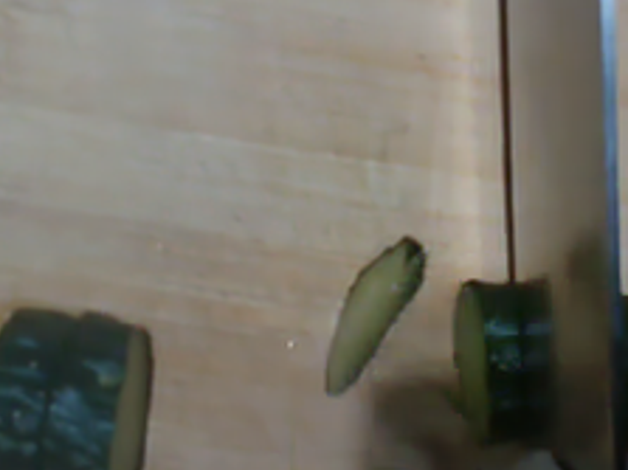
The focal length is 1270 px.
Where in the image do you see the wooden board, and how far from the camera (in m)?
(128, 4), 0.264 m

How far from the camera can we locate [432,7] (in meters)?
0.264

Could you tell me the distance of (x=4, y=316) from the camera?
267 mm

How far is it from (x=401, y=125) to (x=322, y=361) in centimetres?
5.2

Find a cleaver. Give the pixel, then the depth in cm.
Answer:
(556, 116), 17.6 cm

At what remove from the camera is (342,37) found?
0.264 meters

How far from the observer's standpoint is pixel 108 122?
26.5 centimetres

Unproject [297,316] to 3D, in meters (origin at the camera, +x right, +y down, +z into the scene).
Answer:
(-0.004, 0.017, 0.266)

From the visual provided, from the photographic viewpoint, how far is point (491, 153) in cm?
26.5

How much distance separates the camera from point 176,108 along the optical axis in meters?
0.265

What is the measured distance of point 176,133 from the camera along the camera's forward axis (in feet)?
0.870

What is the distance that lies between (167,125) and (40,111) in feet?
0.086

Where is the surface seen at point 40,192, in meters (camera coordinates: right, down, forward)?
(-0.057, -0.009, 0.266)

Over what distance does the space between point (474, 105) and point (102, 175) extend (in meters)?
0.079

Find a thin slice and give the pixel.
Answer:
[373, 313]

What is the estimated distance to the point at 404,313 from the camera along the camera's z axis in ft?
0.873

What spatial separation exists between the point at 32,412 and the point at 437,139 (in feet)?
0.322
